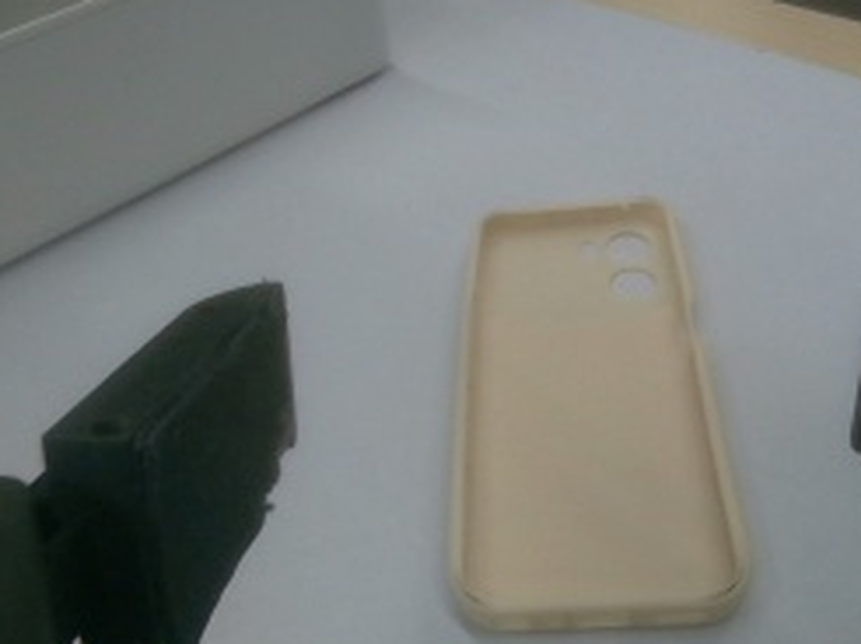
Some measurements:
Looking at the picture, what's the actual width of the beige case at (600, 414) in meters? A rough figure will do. 0.08 m wide.
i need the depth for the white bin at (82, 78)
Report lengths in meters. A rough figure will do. That's 0.32 m.
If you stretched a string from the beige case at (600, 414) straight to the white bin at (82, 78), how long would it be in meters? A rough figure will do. My estimate is 0.26 m.
